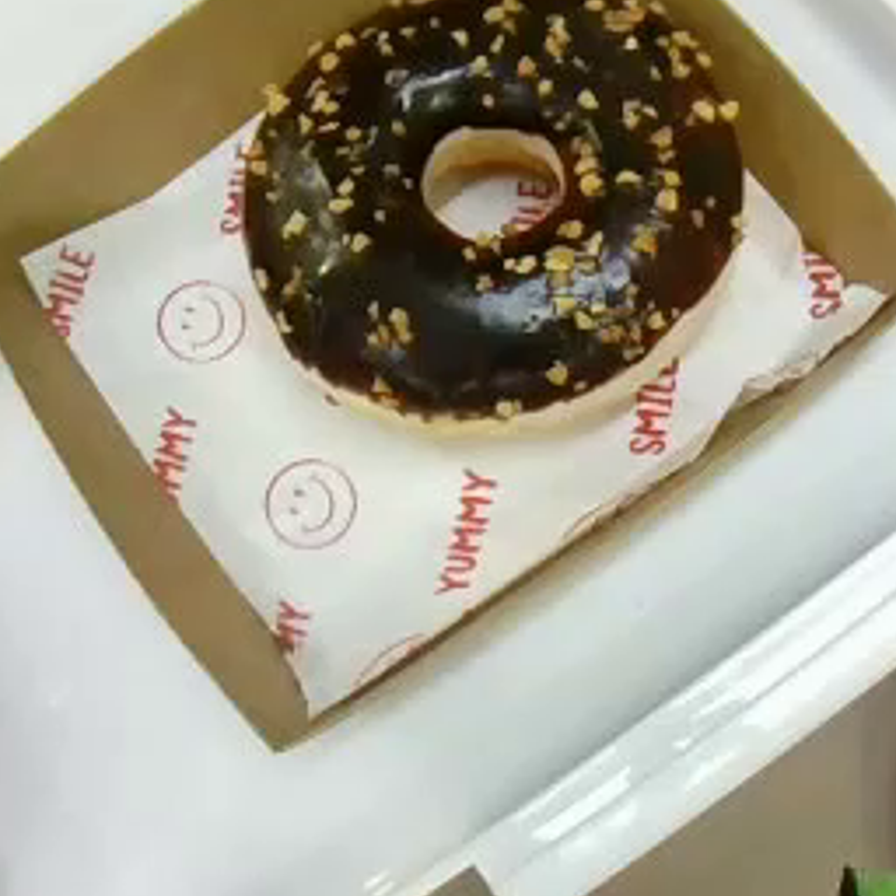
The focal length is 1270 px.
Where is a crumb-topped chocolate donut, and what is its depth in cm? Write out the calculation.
Pixel: (540, 68)
Edges: (246, 199), (740, 199)
Apparent size = 740 − 246 = 494 px
Actual size ≈ 8.9 cm
Depth = focal length × actual size ÷ apparent size = 1270 × 8.9 ÷ 494 = 22.9 cm
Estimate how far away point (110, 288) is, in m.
0.257
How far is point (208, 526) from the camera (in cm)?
24.8
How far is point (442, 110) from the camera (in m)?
0.221
